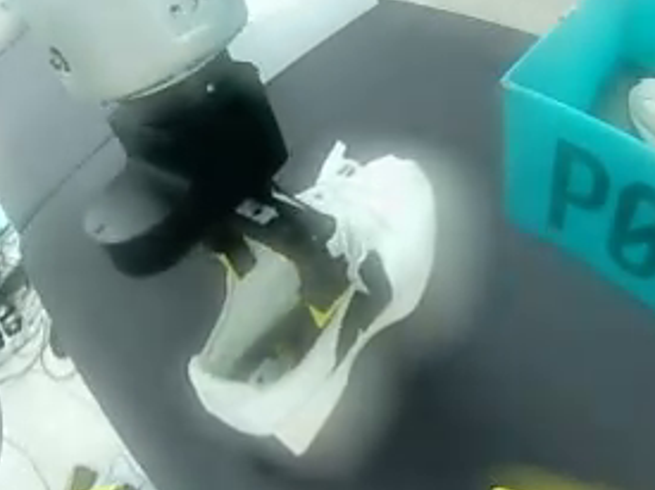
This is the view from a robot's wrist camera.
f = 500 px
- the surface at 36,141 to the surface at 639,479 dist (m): 1.06
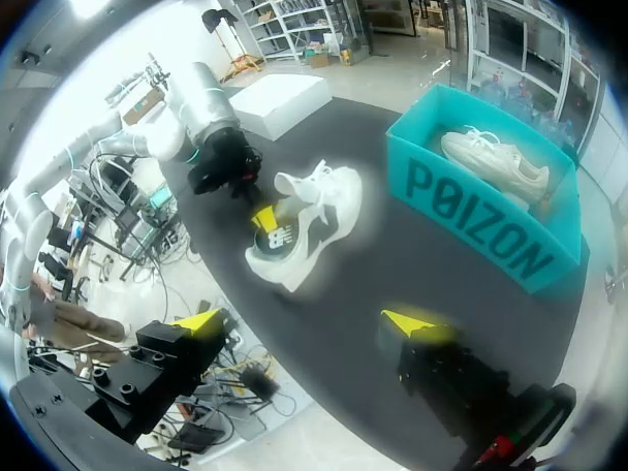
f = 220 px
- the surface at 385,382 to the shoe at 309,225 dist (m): 0.30
